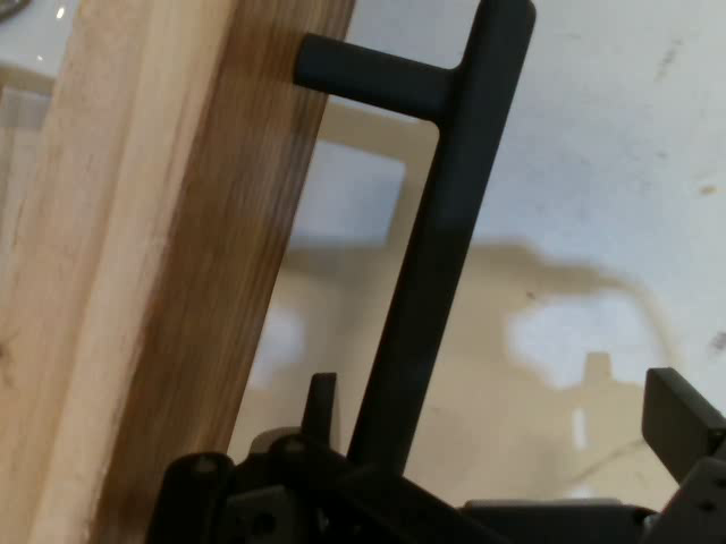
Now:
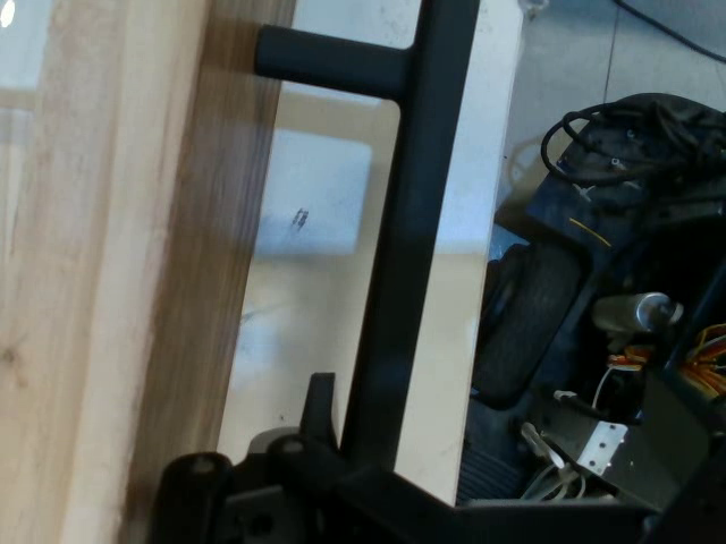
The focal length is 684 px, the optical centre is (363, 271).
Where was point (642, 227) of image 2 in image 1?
out of view
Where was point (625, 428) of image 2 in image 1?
out of view
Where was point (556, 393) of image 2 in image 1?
out of view
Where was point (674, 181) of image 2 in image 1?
out of view
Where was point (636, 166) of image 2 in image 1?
out of view
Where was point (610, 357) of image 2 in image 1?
out of view
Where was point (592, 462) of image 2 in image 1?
out of view
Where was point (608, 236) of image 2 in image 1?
out of view
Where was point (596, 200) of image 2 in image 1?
out of view
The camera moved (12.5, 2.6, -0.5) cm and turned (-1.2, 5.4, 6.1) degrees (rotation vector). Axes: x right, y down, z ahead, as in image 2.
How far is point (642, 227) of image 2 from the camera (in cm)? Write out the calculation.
Same point in image 1: out of view, so can't triangulate
Depth by eye: about 67.5 cm
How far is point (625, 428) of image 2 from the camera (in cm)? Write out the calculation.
Same point in image 1: out of view, so can't triangulate
Depth by eye: about 52.1 cm
